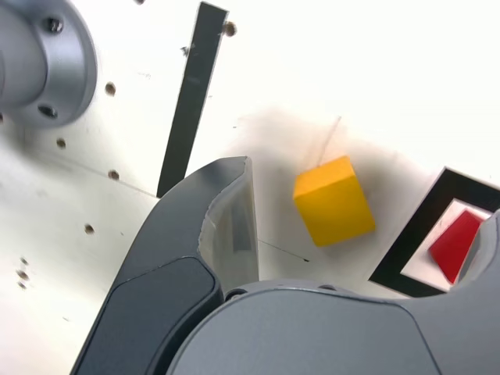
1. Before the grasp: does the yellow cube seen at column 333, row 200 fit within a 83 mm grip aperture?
Yes
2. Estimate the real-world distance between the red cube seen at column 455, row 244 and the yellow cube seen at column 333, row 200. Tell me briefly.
110 mm or so.
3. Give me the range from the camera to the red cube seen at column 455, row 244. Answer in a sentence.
It's about 220 mm away.
